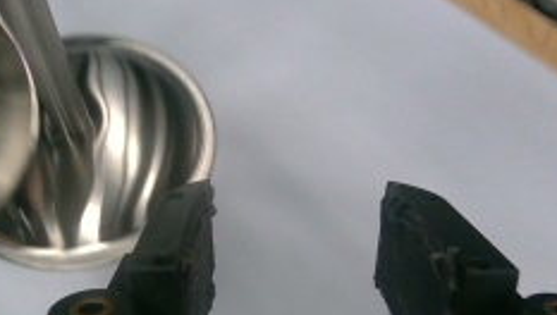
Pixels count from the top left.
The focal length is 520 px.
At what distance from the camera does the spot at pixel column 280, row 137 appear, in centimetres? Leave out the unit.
29.9
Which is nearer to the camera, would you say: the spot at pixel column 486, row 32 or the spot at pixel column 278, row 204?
spot at pixel column 278, row 204
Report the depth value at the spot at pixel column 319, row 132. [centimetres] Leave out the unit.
30.4
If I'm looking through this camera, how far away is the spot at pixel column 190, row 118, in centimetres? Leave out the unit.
29.0
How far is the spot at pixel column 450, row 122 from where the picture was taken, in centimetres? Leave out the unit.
31.9
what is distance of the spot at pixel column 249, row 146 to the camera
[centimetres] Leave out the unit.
29.4
